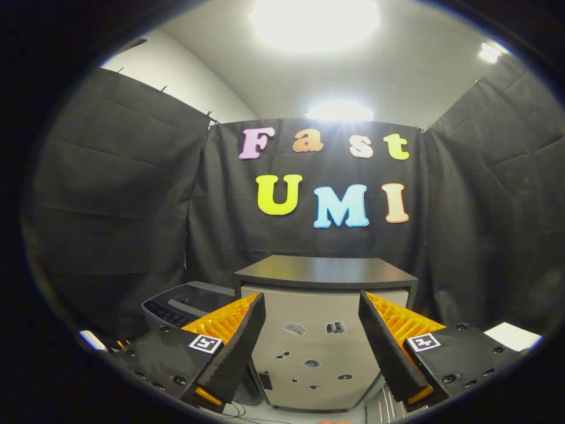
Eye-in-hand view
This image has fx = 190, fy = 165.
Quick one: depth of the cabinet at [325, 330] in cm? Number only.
32.9
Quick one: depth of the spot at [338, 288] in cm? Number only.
32.7
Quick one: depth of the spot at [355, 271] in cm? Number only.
41.6
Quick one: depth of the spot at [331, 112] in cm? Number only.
251.0
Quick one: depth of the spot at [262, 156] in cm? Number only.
139.2
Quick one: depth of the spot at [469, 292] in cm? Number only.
54.3
